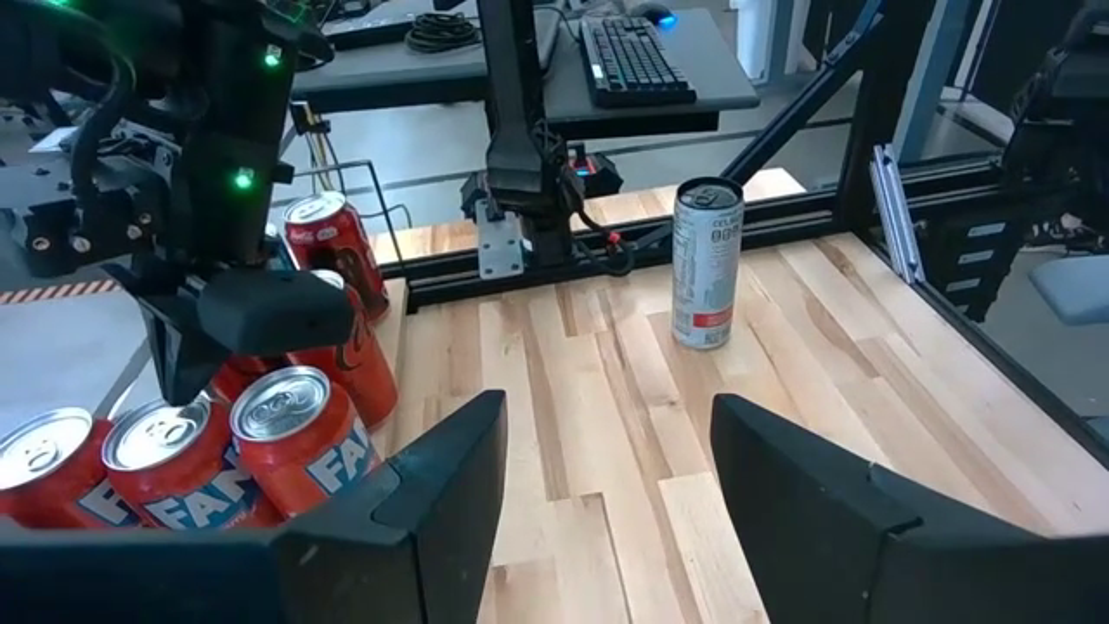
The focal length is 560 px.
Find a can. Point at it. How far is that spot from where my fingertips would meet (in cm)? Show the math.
Where the fingertips would meet: at (611, 415), depth ≈ 11.0 cm
Can: at (711, 196), depth ≈ 46.1 cm
Forward = object depth - fingertip depth = 46.1 - 11.0 = 35.1 cm
Right of the fingertips ≈ 11.5 cm
Down from the fingertips ≈ -11.8 cm
Total distance = √(forward² + right² + down²) = √(35.1² + 11.5² + (-11.8)²) = 38.8 cm
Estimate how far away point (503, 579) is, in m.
0.39
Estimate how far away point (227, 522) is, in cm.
31.9
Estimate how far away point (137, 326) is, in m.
2.15
